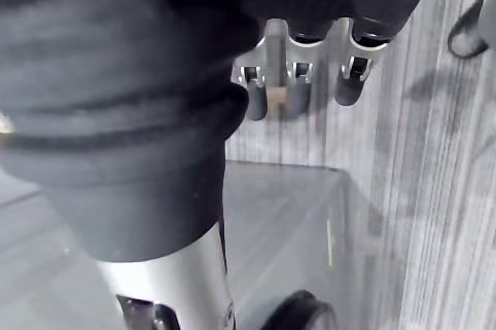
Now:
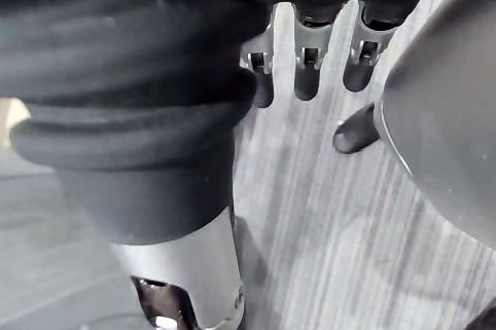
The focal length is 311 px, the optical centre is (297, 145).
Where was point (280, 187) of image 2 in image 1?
[388, 123]
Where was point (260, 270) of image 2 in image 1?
[374, 220]
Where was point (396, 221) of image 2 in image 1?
out of view
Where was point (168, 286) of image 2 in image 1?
on the gripper
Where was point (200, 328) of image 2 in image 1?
on the gripper
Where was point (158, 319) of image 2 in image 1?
on the gripper
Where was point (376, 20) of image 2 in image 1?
on the gripper
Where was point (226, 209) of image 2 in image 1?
on the gripper
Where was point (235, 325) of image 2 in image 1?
on the gripper
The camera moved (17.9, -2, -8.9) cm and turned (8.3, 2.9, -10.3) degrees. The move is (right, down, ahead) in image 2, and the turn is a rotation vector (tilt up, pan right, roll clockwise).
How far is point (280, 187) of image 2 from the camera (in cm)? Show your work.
Same point in image 1: (388, 123)
Lens distortion: small
Corrected for the turn = (388, 123) rotated by (-8.3, -2.9, 10.3) degrees = (370, 183)
Parallax in x = 370 - 280 = 90 px
Pixels from centre = 370 - 297 = 73 px
Depth = (focal length * move right - pixels from centre * move ahead) / parallax = (311 * 17.9 - 73 * (-8.9)) / 90 = (5566.9 - (-649.7)) / 90 = 6216.6 / 90 = 69.1 cm
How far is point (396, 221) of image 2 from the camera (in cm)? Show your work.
Same point in image 1: out of view, so can't triangulate
Depth: about 61.6 cm
